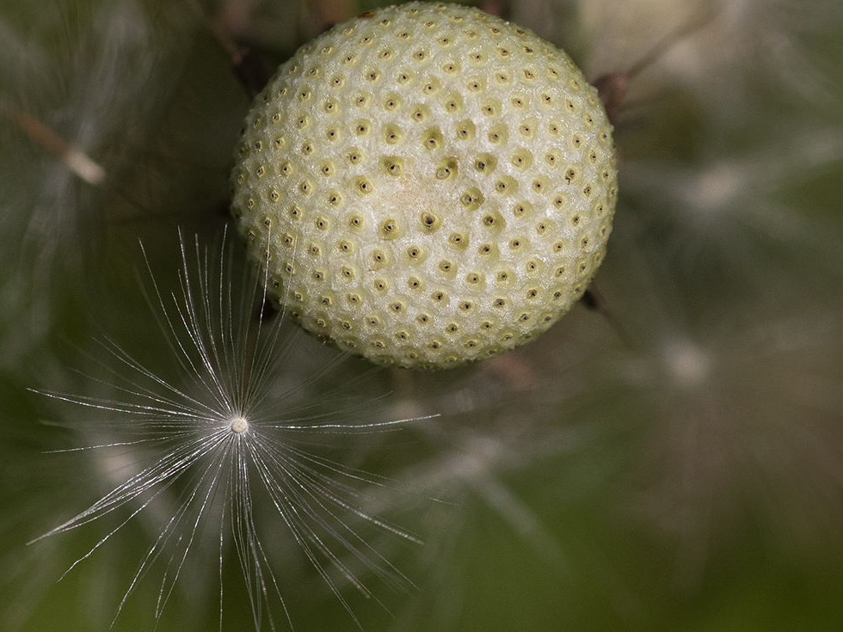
1. Estimate depth: point (346,59). In inches, please. Digits only.
1.2
2. Let me know the depth of the bumpy pale green sphere. In inches, please. Digits only.
1.2
3. What distance is the detached dandelion seed at (231,454) from the camera at (inches)? Digits only.
1.4
4. Calculate the distance from the detached dandelion seed at (231,454) to the bumpy pale green sphere at (426,184). In inches, please. Digits only.
0.4
5. How far does point (708,71) lie from the point of view of this shot (inches)? Digits only.
1.8
6. how far away is point (346,220) from the camera in this shot
In inches, please. Digits only.
1.2
